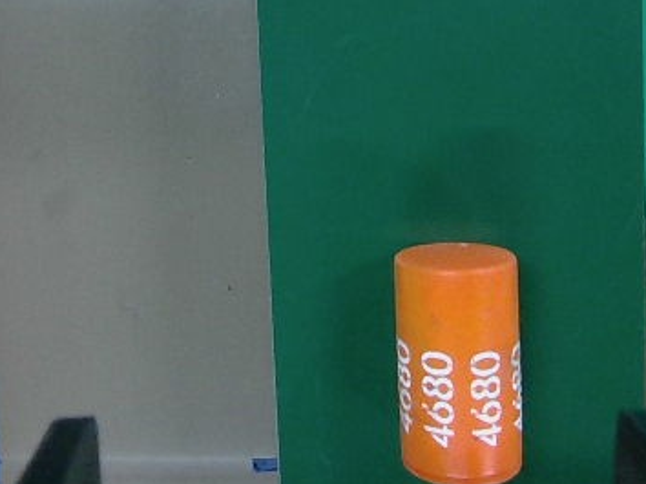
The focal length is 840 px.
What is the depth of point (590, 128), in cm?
32.7
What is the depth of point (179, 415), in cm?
42.5
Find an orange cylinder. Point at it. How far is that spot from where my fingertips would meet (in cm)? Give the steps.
Where the fingertips would meet: pixel (354, 439), depth ≈ 16.0 cm
Orange cylinder: pixel (458, 347), depth ≈ 30.7 cm
Forward = object depth - fingertip depth = 30.7 - 16.0 = 14.7 cm
Right of the fingertips ≈ 4.8 cm
Down from the fingertips ≈ 2.2 cm
Distance = sqrt(forward^2 + right^2 + down^2) = sqrt(14.7^2 + 4.8^2 + 2.2^2) = 15.6 cm
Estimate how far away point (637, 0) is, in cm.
32.1
